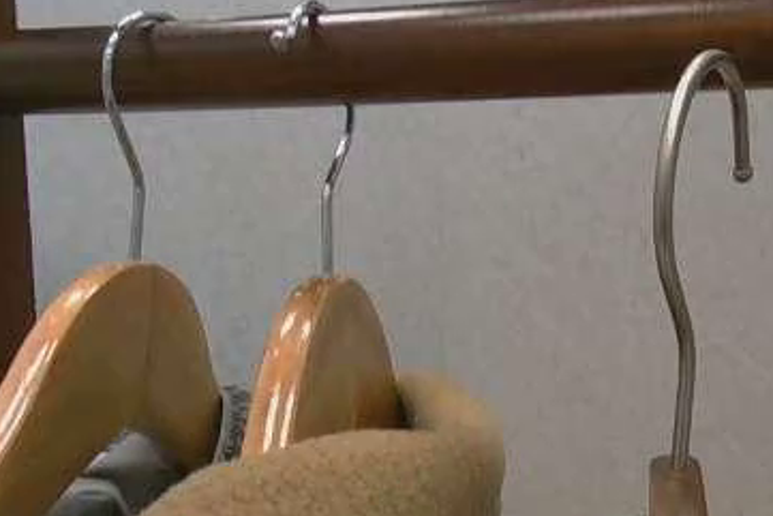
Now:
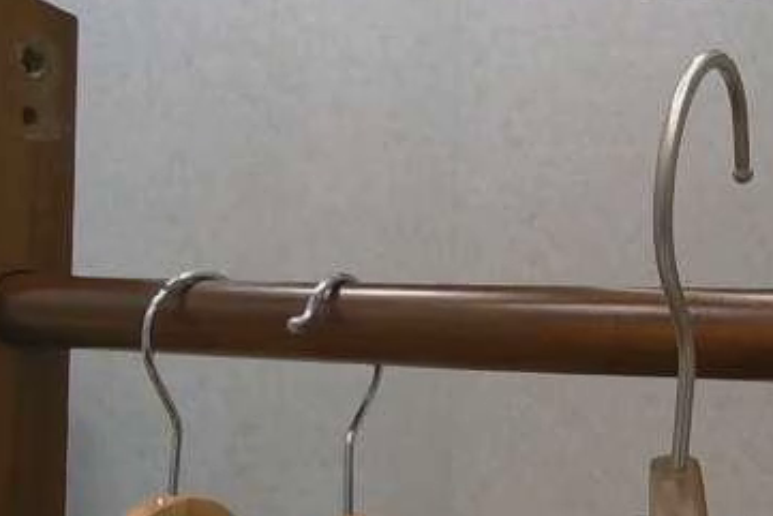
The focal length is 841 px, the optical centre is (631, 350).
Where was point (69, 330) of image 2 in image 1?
[18, 89]
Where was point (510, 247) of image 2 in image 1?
[498, 139]
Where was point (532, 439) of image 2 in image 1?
[526, 336]
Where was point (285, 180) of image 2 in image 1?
hidden
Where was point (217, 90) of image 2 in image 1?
out of view
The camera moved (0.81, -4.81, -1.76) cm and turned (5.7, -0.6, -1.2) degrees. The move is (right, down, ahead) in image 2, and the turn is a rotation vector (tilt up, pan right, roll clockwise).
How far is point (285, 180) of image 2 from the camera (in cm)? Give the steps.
Match in image 1: hidden, so can't triangulate
Estimated depth ≈ 174.2 cm
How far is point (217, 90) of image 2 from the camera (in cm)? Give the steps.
Match in image 1: out of view, so can't triangulate
Estimated depth ≈ 172.9 cm
